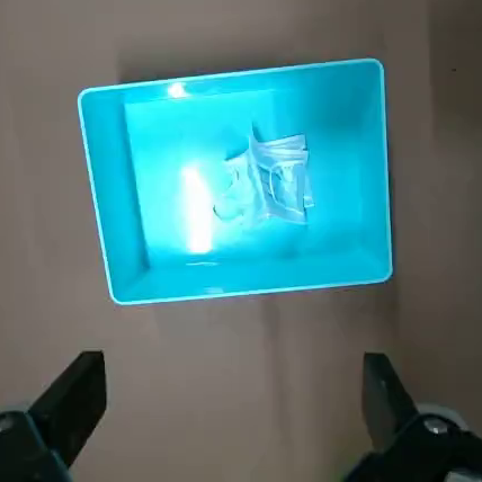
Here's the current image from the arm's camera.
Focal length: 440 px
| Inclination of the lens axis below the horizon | 76° |
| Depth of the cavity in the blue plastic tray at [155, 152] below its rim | 91 millimeters |
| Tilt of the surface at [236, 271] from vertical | 6° |
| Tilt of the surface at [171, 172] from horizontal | 0° |
